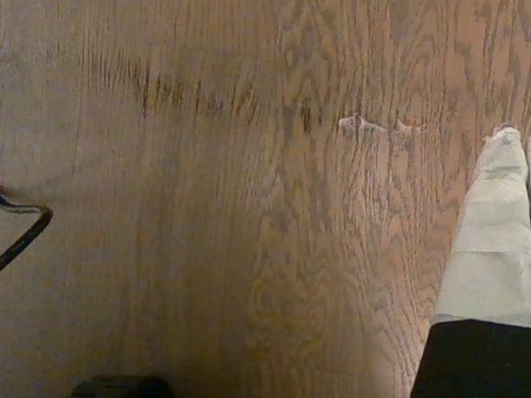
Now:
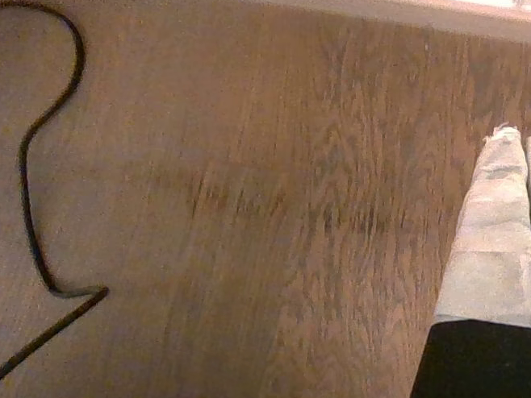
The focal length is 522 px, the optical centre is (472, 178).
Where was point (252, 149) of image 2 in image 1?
[204, 28]
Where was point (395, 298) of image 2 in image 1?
[390, 209]
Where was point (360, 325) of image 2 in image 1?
[352, 238]
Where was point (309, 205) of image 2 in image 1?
[282, 99]
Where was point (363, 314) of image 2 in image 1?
[355, 226]
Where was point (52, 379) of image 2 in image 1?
[25, 292]
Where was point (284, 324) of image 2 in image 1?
[267, 236]
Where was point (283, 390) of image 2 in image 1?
[273, 304]
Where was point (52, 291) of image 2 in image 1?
out of view
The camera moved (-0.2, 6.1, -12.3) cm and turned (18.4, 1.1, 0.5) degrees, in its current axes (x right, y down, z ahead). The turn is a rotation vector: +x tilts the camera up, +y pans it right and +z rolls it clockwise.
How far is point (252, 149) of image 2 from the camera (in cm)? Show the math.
Same point in image 1: (204, 28)
Lens distortion: small
Without the rotation = (204, 28) rotated by (-18.4, -1.1, -0.5) degrees = (201, 201)
Parallax in y = 201 - 149 = 52 px
Pixels from centre = 201 - 178 = 23 px
Depth = (focal length * move down - pixels from centre * move ahead) / parallax = (522 * 6.1 - 23 * (-12.3)) / 52 = (3184.2 - (-282.9)) / 52 = 3467.1 / 52 = 66.7 cm
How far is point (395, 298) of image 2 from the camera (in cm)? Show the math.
Same point in image 1: (390, 209)
Lens distortion: small
Without the rotation = (390, 209) rotated by (-18.4, -1.1, -0.5) degrees = (374, 388)
Parallax in y = 388 - 298 = 90 px
Pixels from centre = 388 - 178 = 210 px
Depth = (focal length * move down - pixels from centre * move ahead) / parallax = (522 * 6.1 - 210 * (-12.3)) / 90 = (3184.2 - (-2583)) / 90 = 5767.2 / 90 = 64.1 cm
